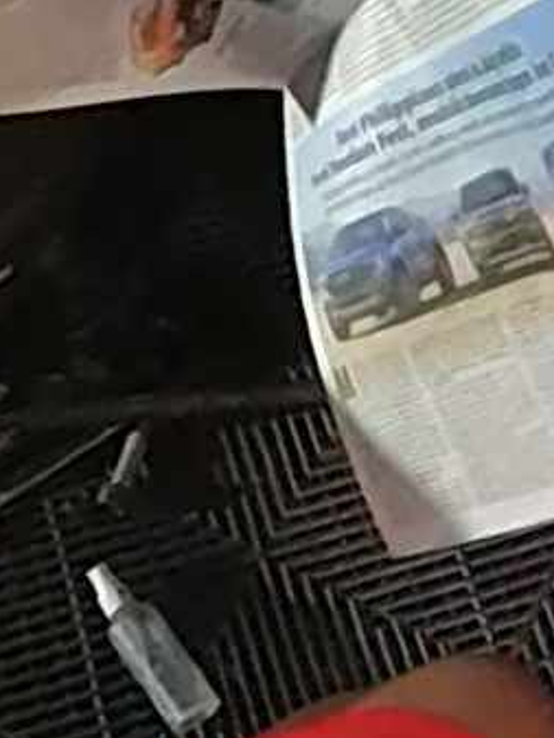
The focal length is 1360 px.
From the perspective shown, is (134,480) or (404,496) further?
(134,480)

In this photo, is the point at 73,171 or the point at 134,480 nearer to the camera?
the point at 73,171

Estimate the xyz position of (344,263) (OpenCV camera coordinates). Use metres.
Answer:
(0.036, -0.055, 0.717)

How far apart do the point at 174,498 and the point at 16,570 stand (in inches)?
4.88

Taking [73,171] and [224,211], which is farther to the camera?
[224,211]

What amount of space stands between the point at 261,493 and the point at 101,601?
0.466 ft

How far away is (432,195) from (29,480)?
47.4 centimetres

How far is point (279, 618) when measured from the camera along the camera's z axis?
0.992 meters

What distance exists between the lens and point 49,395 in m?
1.032

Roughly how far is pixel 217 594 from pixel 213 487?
0.082m

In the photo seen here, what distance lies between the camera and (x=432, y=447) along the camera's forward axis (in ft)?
2.361

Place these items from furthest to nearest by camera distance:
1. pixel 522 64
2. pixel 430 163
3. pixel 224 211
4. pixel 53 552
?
pixel 224 211, pixel 53 552, pixel 430 163, pixel 522 64

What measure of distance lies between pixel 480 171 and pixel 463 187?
0.044 feet

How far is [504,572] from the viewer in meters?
0.997

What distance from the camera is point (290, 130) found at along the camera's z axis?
2.517ft

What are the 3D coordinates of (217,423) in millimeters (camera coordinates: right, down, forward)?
(-44, 42, 1043)

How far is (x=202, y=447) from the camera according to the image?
1035 mm

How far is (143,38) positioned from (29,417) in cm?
39.5

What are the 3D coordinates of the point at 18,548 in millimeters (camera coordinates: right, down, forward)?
(-187, 132, 1007)

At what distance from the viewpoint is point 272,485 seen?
102.9cm

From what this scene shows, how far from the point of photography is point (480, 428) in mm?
699

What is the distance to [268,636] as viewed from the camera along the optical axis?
3.233ft

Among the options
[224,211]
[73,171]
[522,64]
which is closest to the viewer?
[522,64]
